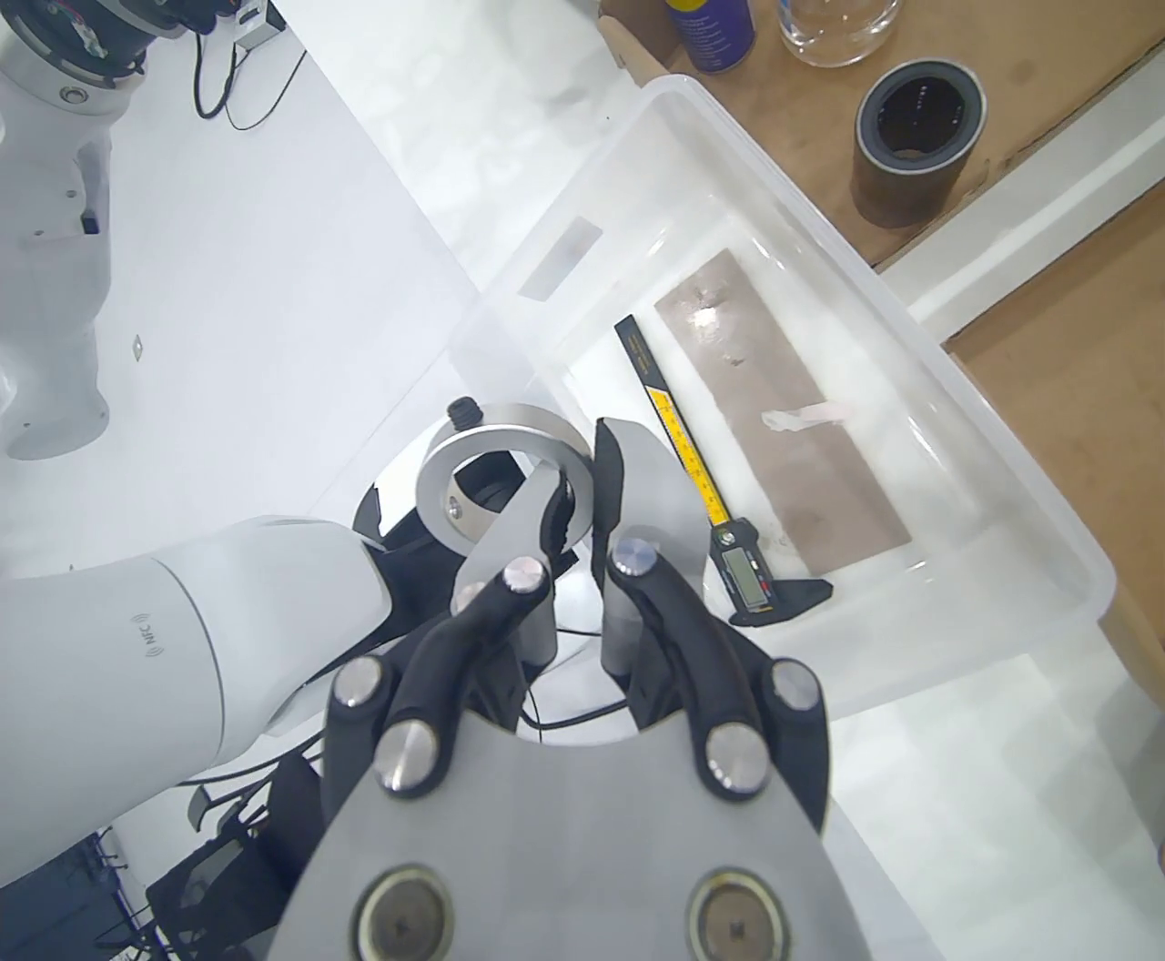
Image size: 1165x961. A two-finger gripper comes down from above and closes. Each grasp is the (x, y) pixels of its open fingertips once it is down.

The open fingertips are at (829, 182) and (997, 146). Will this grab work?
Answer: Yes

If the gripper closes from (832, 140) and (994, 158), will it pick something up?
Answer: Yes

